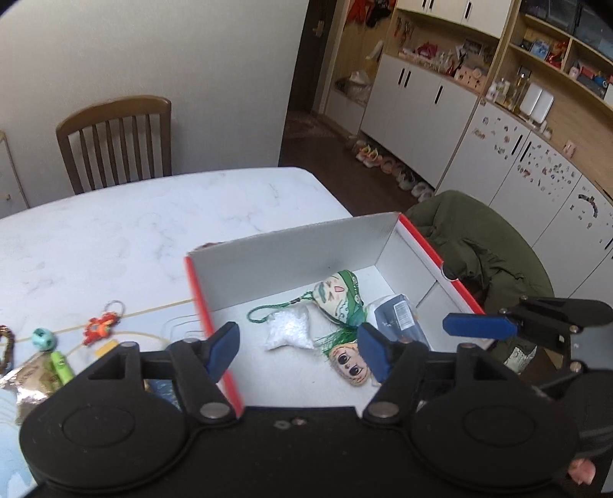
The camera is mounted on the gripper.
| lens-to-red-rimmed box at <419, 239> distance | 34.7 centimetres |
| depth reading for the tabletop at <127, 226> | 40.5 centimetres |
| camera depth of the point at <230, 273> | 30.4 centimetres |
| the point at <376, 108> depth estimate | 218.9 centimetres |
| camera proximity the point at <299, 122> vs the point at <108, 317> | the point at <108, 317> |
